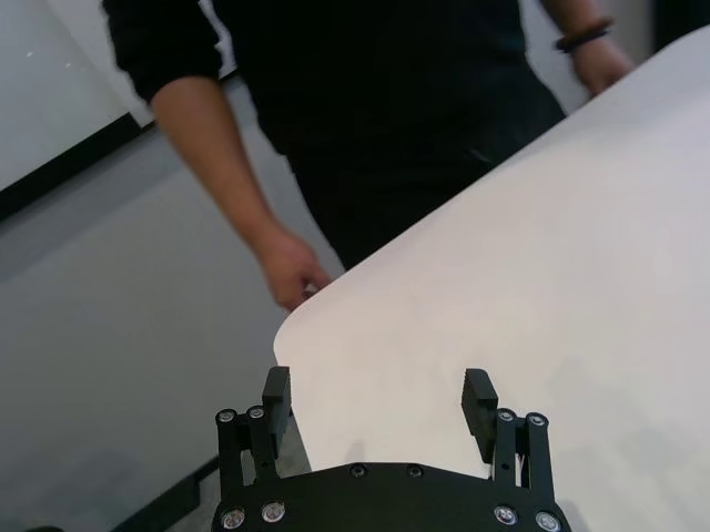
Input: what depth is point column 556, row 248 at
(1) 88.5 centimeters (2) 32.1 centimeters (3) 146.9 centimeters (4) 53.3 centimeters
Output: 2
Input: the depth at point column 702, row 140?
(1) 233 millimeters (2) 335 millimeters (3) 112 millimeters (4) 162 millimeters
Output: 2
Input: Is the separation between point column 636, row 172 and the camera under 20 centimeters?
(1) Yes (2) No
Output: 2
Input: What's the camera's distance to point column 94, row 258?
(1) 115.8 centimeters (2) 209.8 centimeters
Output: 1
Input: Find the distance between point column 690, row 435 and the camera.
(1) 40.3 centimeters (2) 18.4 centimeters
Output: 2
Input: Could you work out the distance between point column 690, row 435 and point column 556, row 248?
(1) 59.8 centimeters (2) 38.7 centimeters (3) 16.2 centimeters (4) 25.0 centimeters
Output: 3
